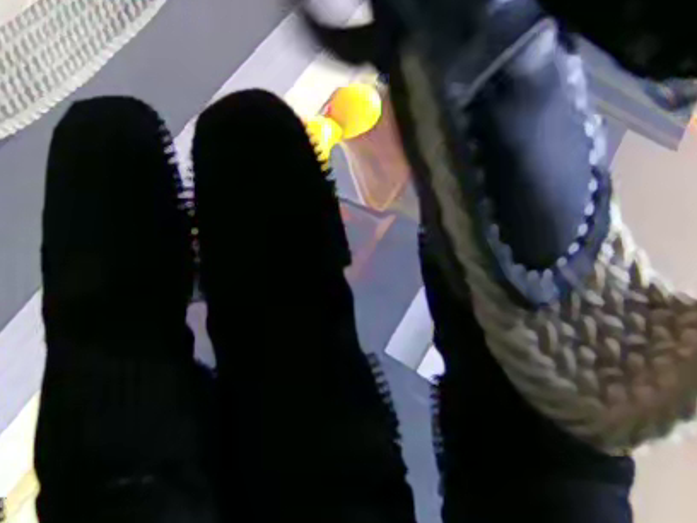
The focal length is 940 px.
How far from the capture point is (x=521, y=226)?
0.11m

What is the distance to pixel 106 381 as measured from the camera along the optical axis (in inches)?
4.01

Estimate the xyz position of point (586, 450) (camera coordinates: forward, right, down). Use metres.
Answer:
(0.113, 0.028, 0.022)

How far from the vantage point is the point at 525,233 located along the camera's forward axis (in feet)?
0.37

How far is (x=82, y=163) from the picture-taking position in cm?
11.1

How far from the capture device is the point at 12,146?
46.7 cm

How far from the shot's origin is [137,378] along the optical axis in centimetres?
10.3

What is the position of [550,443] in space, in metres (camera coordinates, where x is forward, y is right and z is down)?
(0.114, 0.024, 0.022)

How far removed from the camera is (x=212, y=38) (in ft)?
1.76

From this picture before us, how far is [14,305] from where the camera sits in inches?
16.94

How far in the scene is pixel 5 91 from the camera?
0.932 ft
